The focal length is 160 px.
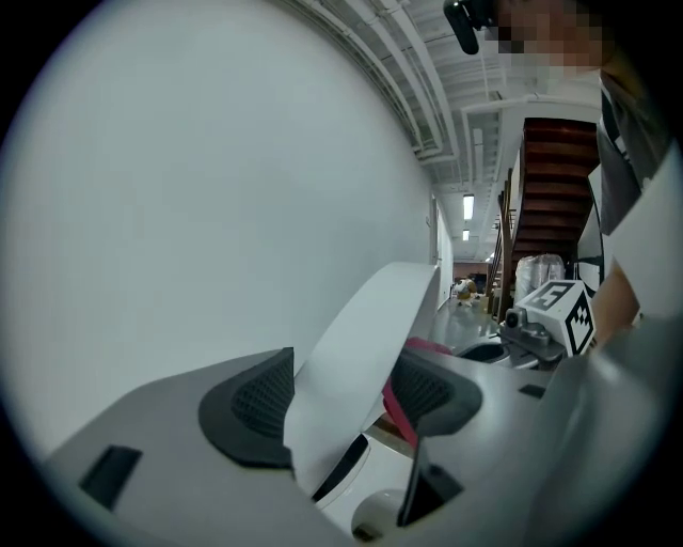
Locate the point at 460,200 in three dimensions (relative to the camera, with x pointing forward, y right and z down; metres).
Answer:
(2.595, 2.309, -1.427)

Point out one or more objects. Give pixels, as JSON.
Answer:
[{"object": "thin white lid", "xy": [358, 342]}]

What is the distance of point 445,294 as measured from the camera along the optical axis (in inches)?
149.34

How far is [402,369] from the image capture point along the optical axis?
76 millimetres

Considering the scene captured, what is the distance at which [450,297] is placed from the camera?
4887 millimetres

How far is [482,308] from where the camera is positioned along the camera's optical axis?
2995 mm

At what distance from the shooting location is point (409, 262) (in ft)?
4.333

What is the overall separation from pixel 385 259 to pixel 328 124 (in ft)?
2.516

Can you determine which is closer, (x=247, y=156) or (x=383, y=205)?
(x=247, y=156)

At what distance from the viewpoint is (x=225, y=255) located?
0.338 m

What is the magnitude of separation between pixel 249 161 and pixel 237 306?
1.268 ft

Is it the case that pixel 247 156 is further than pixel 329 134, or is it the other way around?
pixel 329 134

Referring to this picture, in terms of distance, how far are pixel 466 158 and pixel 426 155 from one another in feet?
2.251

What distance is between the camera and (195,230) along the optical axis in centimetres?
28.0

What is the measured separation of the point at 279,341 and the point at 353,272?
419 millimetres

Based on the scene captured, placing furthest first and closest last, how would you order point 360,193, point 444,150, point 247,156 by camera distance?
point 444,150
point 360,193
point 247,156

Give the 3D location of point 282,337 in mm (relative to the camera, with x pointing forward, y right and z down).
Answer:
(463, -188, 200)

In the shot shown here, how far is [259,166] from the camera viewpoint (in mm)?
373
